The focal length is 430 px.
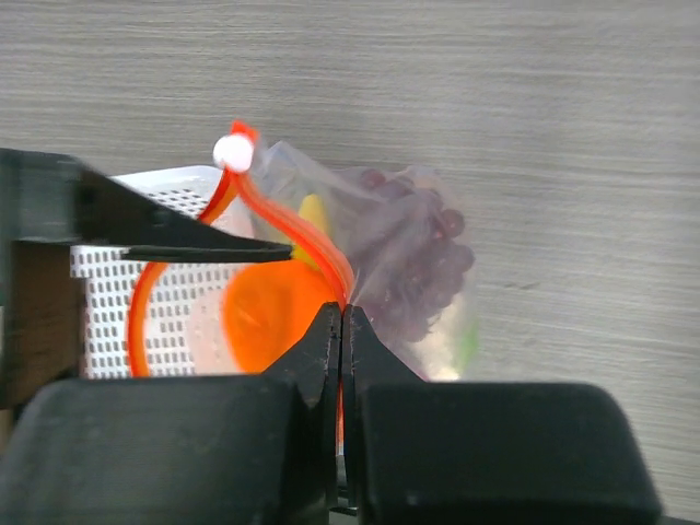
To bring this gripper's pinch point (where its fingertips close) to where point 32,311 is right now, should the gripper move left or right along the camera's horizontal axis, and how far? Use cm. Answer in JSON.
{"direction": "left", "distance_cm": 7.8}

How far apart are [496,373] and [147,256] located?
1.108ft

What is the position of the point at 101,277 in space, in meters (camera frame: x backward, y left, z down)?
(-0.433, 0.255, 0.015)

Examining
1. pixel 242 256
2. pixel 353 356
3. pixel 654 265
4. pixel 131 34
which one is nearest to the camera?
pixel 353 356

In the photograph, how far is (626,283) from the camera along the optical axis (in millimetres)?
373

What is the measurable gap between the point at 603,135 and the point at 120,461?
0.434 metres

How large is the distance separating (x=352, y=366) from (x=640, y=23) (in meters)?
0.436

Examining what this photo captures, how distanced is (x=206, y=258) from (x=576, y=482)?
153 millimetres

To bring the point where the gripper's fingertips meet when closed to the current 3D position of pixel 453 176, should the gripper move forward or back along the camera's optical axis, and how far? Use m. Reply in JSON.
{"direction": "forward", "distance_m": 0.243}

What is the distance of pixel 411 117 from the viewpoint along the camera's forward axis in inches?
15.65

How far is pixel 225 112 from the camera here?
42.6 centimetres

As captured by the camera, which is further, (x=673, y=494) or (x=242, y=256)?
(x=673, y=494)

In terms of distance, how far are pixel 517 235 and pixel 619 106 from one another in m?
0.140

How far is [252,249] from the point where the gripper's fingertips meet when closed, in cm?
5.3

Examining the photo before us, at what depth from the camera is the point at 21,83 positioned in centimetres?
46.0

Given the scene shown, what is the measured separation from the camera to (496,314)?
390mm

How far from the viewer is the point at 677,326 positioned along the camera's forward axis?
0.367 metres

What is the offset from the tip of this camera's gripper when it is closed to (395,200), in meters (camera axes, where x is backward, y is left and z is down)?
(-0.236, -0.042, -0.073)

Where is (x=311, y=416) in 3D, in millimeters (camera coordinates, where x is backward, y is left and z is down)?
(-47, 4, 17)

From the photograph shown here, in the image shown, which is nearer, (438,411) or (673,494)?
(438,411)

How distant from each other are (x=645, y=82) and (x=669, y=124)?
41 millimetres

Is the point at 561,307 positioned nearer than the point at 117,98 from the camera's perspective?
Yes

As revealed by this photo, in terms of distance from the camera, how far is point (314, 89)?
411 millimetres

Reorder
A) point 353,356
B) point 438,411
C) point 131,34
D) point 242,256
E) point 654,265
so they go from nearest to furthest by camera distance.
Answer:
1. point 438,411
2. point 353,356
3. point 242,256
4. point 654,265
5. point 131,34

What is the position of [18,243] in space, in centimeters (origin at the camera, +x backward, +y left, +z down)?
(-10.0, 7.9, -0.4)

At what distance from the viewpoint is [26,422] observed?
0.034 m

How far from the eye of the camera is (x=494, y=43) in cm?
38.5
